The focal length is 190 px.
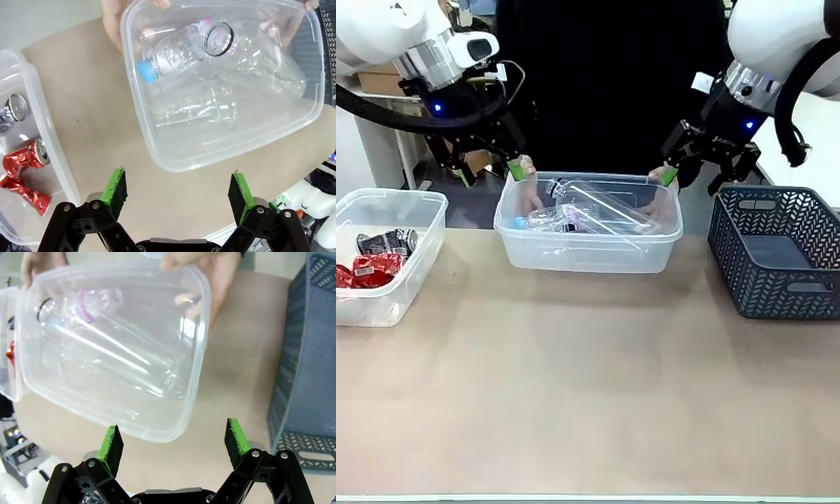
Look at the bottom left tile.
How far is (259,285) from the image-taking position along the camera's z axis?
0.921ft

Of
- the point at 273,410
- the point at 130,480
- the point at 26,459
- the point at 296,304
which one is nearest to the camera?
the point at 296,304

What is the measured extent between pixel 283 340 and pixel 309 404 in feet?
0.448

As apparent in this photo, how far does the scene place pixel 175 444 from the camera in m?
0.407

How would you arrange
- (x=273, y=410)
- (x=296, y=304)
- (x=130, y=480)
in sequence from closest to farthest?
1. (x=296, y=304)
2. (x=273, y=410)
3. (x=130, y=480)

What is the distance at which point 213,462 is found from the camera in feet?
1.273

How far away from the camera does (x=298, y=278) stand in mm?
199

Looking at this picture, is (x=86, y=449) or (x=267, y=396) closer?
(x=267, y=396)

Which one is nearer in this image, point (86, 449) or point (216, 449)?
point (216, 449)

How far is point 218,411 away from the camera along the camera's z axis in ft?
1.178

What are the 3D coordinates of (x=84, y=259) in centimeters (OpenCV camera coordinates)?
(-20.7, -30.0, 36.8)

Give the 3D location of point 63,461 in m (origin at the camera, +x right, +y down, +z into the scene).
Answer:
(-0.379, 0.287, 0.573)

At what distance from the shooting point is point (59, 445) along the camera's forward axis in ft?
1.810

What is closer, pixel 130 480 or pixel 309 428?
pixel 309 428

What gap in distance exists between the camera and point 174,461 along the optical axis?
1.375 ft

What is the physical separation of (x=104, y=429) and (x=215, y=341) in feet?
1.125

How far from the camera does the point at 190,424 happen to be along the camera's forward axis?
1.262 feet

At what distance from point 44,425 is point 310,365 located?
2.528ft

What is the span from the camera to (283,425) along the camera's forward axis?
0.209 meters

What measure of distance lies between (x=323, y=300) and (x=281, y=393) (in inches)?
8.12

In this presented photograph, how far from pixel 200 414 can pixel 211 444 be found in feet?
0.239

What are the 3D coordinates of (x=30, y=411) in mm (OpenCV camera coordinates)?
(-511, 110, 572)

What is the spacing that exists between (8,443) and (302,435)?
258.3 centimetres
